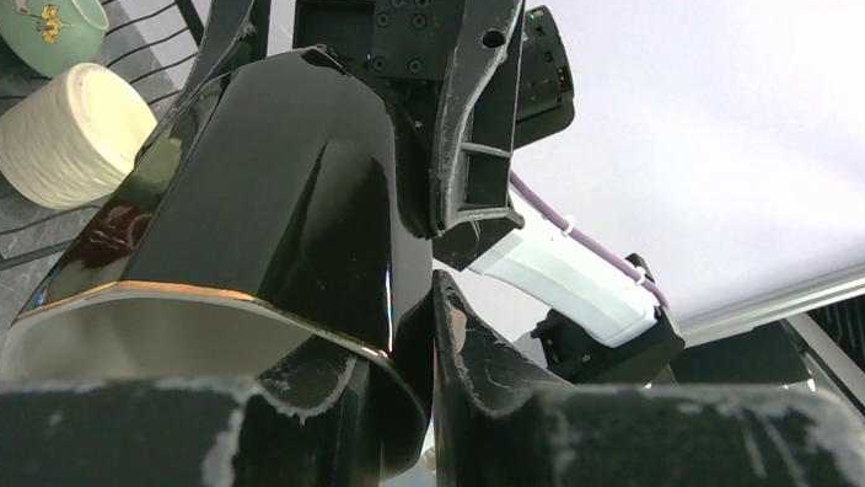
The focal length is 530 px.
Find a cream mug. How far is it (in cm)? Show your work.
Location: (66, 138)
Opposite edges: (12, 184), (139, 97)
Span in pixels = sqrt((139 - 12)^2 + (184 - 97)^2) = 154 px
Actual span ≈ 11.7 cm
Distance from the camera = focal length * actual span / span in pixels = 530 * 11.7 / 154 = 40.3 cm
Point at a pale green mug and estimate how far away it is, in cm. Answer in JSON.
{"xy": [48, 11], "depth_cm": 45.2}
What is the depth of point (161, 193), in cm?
10.9
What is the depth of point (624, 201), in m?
0.787
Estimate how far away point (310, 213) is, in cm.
11.0
